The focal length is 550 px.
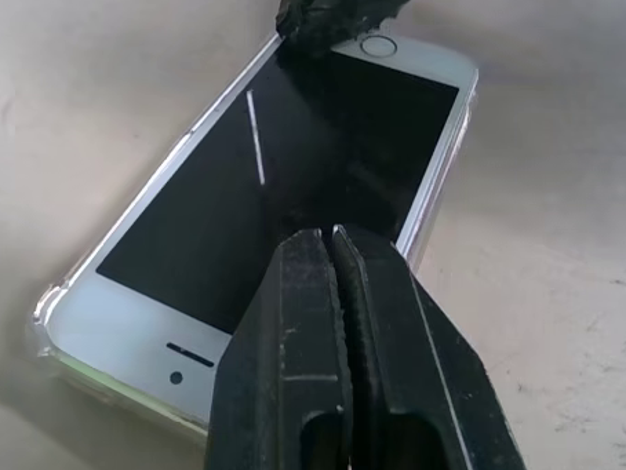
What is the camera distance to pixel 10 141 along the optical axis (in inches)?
4.74

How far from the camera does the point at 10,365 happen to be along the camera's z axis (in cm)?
9.5

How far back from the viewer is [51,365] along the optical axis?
3.81 inches

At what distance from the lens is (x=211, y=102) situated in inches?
5.44

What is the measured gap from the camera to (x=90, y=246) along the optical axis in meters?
0.112

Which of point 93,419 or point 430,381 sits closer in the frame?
point 430,381

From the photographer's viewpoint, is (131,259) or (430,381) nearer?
(430,381)

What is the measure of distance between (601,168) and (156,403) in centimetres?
13.5

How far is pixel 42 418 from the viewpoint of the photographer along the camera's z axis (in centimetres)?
9.2

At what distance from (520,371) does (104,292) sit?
0.086 m

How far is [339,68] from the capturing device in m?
0.154

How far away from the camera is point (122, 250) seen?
0.358 feet

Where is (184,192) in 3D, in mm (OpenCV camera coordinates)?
(-29, -10, 121)

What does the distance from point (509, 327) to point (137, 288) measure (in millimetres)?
80

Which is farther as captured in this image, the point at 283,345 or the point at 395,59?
the point at 395,59

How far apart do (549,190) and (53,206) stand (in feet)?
0.407

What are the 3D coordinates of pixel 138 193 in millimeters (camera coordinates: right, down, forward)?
(-39, -9, 119)

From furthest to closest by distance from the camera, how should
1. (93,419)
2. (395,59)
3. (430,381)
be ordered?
1. (395,59)
2. (93,419)
3. (430,381)

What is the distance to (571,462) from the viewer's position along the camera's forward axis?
10.8 centimetres

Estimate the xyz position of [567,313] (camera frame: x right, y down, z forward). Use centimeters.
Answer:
(5.8, 1.8, 12.7)

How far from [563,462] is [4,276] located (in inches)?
4.52

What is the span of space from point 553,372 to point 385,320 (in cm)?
6.8

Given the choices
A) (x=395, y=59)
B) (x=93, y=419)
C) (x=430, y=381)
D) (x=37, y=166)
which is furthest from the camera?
(x=395, y=59)
